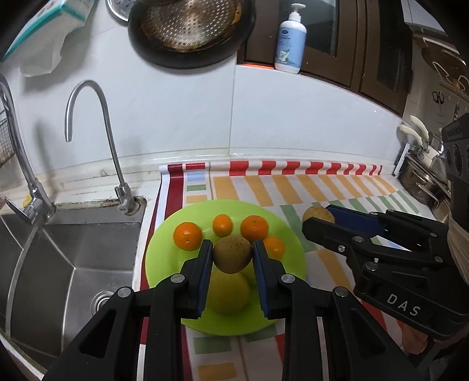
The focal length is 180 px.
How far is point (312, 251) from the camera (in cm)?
26.1
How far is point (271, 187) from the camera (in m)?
0.392
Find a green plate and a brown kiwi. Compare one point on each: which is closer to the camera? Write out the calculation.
Green plate: at (164, 249), depth: about 22.9 cm
Brown kiwi: at (232, 254), depth: about 10.8 cm
Depths: 10.8 < 22.9
Closer: brown kiwi
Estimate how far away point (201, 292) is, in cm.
7.4
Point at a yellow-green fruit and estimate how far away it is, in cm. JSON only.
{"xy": [227, 293], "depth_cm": 16.7}
